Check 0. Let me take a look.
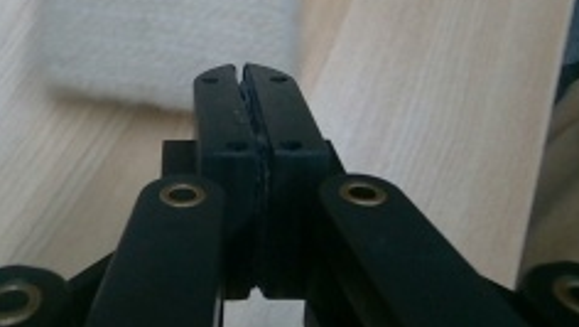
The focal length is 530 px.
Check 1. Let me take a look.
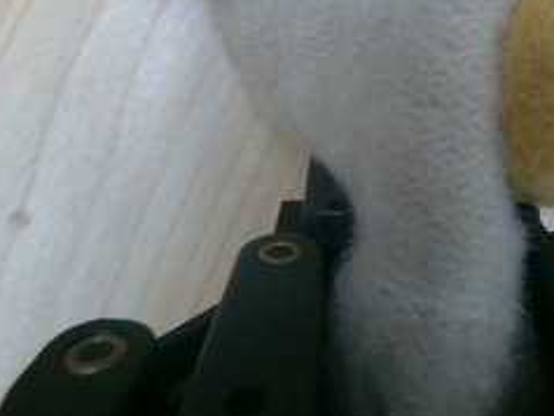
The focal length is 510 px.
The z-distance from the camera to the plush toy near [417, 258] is 70 mm.
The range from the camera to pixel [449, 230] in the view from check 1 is 67 mm.
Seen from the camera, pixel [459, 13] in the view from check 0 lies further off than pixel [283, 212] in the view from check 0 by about 113 mm.
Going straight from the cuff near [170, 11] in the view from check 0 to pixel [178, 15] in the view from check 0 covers 3 mm.
